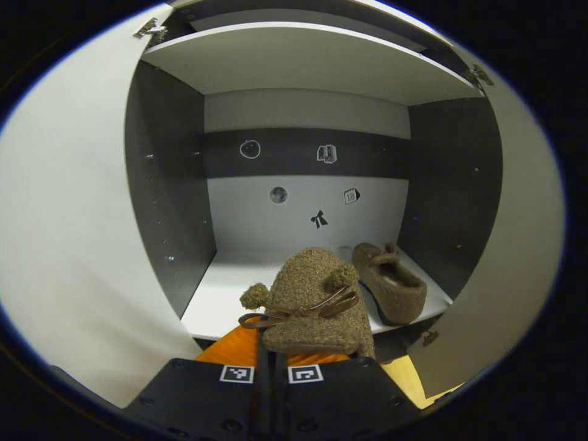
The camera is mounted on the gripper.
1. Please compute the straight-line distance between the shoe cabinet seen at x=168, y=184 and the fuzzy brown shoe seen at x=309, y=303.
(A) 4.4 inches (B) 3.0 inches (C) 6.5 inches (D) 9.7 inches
D
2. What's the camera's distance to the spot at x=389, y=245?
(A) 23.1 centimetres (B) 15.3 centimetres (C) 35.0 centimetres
C
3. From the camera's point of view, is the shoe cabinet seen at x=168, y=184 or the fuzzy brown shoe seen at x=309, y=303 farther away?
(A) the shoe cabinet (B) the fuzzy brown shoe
A
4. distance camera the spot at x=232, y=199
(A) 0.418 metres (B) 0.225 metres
A
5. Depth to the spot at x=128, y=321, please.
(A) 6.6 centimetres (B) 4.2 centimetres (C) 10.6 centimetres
C
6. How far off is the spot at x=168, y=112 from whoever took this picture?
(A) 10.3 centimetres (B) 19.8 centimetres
B
